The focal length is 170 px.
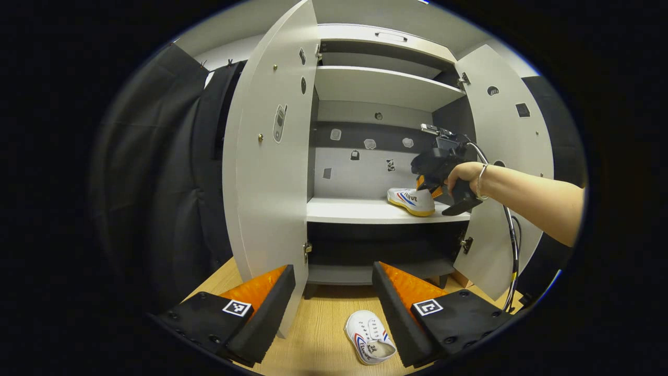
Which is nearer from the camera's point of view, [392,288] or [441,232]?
[392,288]

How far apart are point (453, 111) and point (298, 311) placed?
923mm

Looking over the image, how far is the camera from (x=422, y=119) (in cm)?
61.0

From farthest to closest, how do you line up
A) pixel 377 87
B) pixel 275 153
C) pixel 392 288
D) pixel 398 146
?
pixel 398 146 → pixel 377 87 → pixel 275 153 → pixel 392 288

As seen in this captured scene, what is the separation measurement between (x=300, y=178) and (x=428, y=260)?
496 millimetres

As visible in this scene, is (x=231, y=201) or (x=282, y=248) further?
(x=282, y=248)

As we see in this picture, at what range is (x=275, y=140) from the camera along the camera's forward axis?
0.179 m

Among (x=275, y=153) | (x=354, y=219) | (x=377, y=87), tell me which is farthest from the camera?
(x=377, y=87)

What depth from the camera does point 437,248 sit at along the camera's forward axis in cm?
51.5

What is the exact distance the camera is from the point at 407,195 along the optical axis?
442mm

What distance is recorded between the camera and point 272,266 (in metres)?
0.175

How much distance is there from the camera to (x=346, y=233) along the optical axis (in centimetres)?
63.9

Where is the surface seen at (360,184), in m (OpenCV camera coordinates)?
(0.110, -0.030, 0.665)

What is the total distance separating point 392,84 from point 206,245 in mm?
1313

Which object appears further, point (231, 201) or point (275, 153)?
point (275, 153)

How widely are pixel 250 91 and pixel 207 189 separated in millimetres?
932

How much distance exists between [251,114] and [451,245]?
25.56 inches

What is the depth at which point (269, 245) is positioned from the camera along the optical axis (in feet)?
0.564

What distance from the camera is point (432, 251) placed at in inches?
19.66

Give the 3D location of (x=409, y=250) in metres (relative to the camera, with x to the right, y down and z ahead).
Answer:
(0.278, 0.248, 0.523)

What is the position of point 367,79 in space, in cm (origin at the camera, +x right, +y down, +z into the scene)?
(10.9, -40.4, 41.6)

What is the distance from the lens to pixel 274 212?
191 mm

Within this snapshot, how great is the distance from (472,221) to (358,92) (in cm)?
62.6
